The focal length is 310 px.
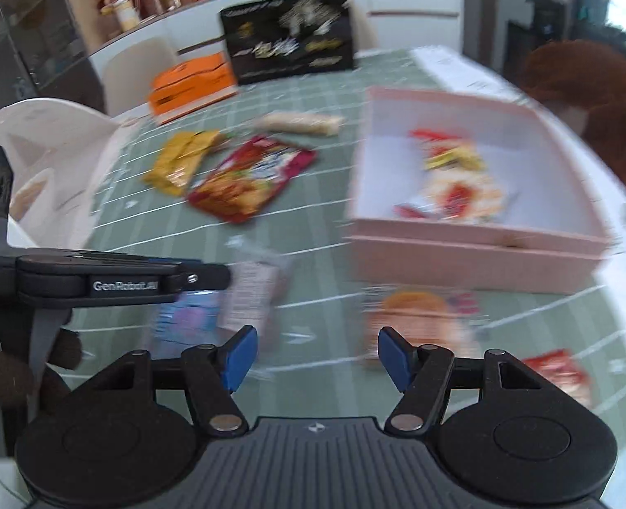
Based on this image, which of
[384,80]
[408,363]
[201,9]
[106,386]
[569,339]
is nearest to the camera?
[106,386]

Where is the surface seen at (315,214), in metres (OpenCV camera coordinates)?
(0.003, -0.036, 0.278)

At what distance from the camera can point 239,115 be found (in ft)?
1.389

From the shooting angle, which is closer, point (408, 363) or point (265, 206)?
point (408, 363)

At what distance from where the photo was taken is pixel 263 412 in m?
0.180

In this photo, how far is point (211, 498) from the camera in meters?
0.035

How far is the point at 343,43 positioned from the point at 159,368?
0.563 meters

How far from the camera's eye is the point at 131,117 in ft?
1.752

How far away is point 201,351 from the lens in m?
0.086

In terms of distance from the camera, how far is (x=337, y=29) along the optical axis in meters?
0.436

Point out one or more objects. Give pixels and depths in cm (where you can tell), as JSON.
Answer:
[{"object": "white chair", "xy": [44, 155]}, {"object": "pink box", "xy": [477, 262], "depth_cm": 18.3}, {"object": "red pouch", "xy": [555, 369], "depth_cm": 14.9}, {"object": "bread pack", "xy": [415, 319], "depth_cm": 18.2}]

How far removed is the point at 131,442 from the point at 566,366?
24.0 centimetres

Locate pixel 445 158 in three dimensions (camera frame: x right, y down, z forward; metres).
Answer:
(0.127, -0.092, 0.265)

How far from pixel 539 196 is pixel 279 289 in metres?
0.277

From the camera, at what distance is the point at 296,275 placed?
241 millimetres

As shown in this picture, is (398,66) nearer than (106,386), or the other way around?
(106,386)

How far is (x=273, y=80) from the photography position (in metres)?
0.504

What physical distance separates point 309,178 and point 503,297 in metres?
0.214
